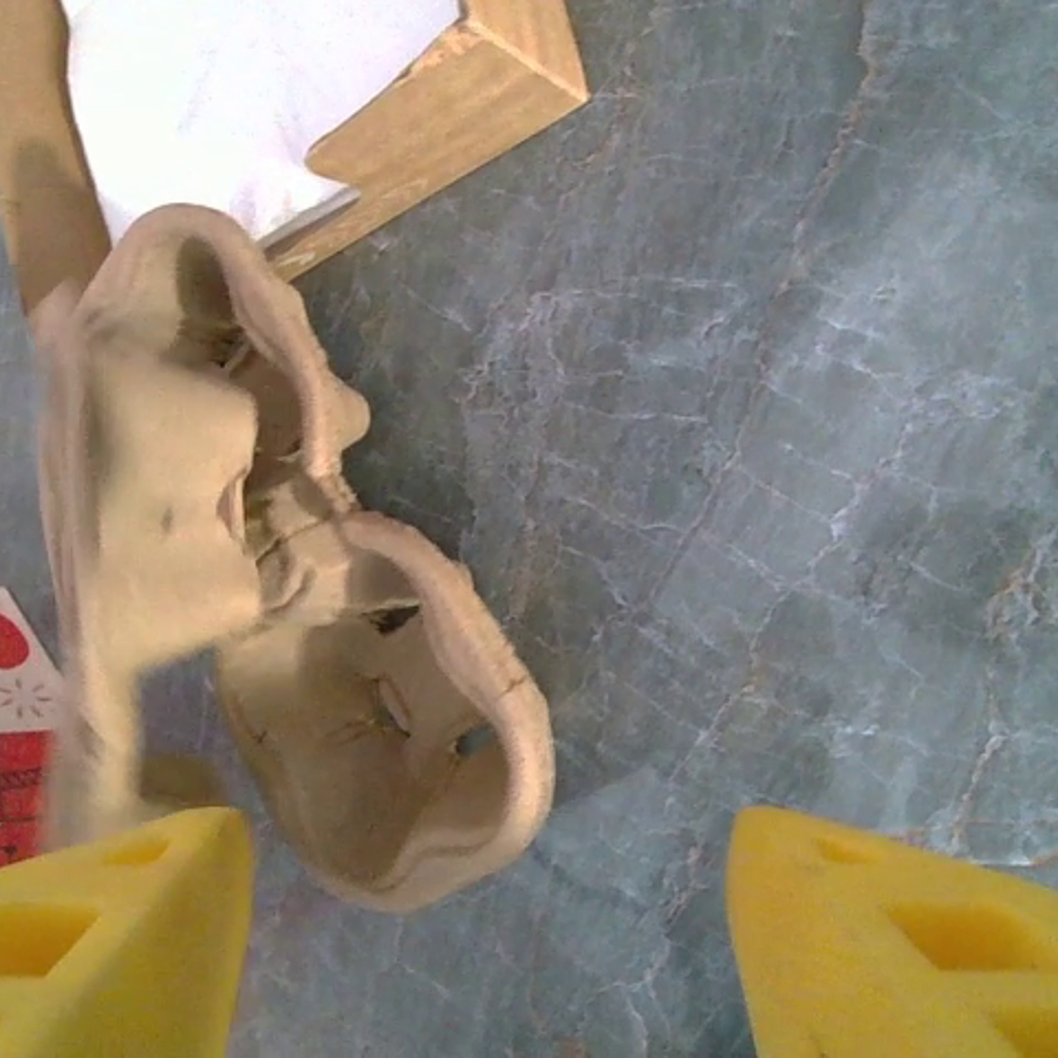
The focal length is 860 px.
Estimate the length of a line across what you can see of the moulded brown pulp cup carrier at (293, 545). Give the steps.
Actual span ≈ 17.2 cm
Edges: (284, 281), (304, 860)
Span in pixels = sqrt((304 - 284)^2 + (860 - 281)^2) = 579 px
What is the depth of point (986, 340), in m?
0.189
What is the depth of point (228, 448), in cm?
20.7
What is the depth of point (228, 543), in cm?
21.2
